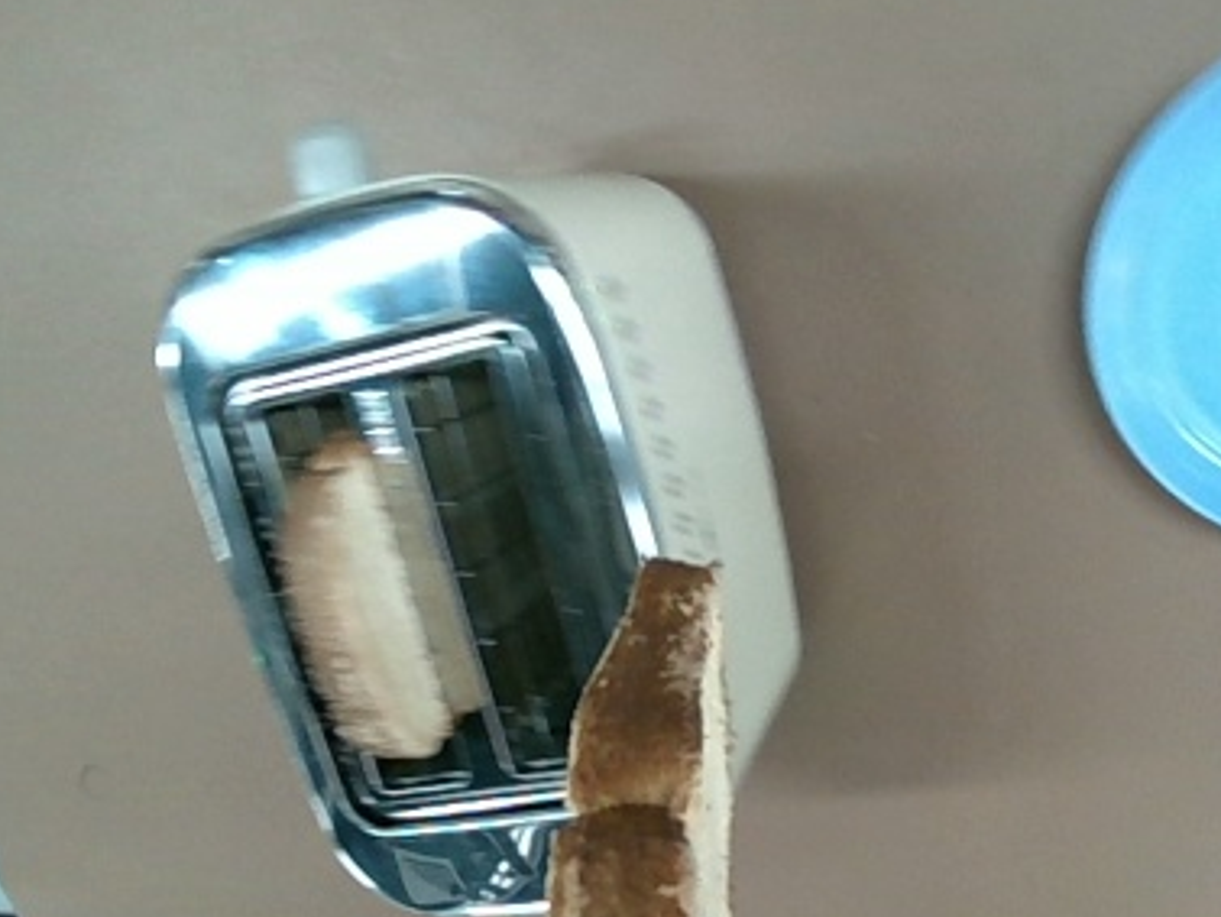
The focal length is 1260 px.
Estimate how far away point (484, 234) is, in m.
0.367
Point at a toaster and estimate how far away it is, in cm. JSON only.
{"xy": [529, 341], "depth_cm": 37.5}
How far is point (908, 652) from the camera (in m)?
0.572
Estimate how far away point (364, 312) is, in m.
0.382
